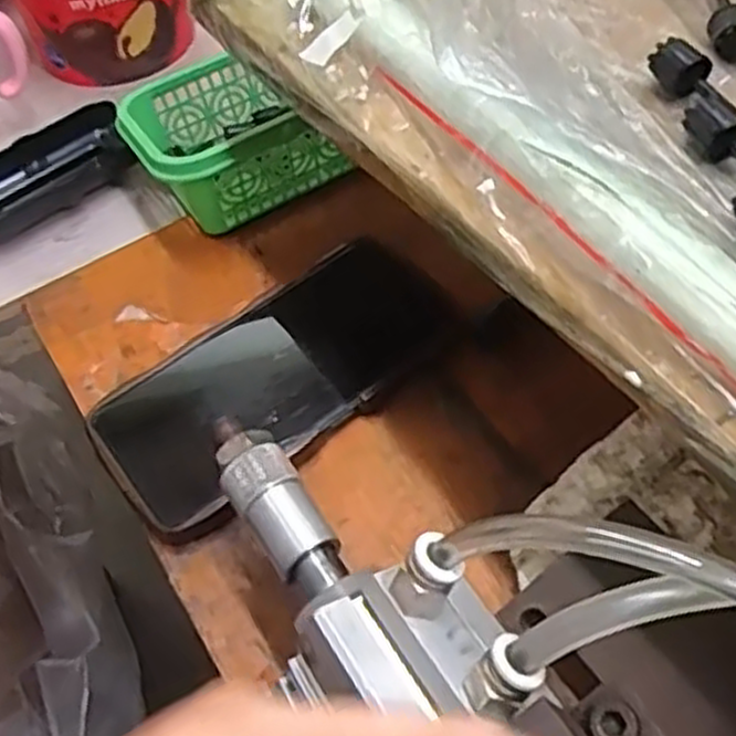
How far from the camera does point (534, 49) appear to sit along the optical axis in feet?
0.933

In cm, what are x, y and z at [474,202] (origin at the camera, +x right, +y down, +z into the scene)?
(3.3, -5.1, 25.9)

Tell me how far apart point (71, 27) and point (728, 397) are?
460 mm

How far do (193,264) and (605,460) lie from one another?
23.5 cm

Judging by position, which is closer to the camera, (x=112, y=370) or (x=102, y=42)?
(x=112, y=370)

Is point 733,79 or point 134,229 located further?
point 134,229

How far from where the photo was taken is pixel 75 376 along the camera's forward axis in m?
0.402

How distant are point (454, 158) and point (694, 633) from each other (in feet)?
0.522

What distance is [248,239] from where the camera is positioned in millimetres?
448

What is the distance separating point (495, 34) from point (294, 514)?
0.172m

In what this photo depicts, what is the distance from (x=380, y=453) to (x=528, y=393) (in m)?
0.072

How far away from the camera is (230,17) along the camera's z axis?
13.37 inches

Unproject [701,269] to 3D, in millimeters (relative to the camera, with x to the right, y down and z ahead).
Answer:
(83, -25, 216)

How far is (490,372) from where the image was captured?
388mm

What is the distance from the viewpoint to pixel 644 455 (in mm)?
300

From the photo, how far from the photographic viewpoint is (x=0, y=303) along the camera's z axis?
435 millimetres

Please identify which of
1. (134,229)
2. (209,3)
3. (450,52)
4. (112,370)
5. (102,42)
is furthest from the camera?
(102,42)

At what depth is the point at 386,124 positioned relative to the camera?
0.287 metres

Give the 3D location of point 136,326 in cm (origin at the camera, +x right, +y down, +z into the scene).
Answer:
(-11.5, -2.1, 41.9)

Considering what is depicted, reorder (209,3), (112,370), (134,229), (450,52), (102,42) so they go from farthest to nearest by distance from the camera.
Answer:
(102,42)
(134,229)
(112,370)
(209,3)
(450,52)

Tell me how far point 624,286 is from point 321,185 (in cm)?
26.5

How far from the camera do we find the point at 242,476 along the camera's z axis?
286 millimetres
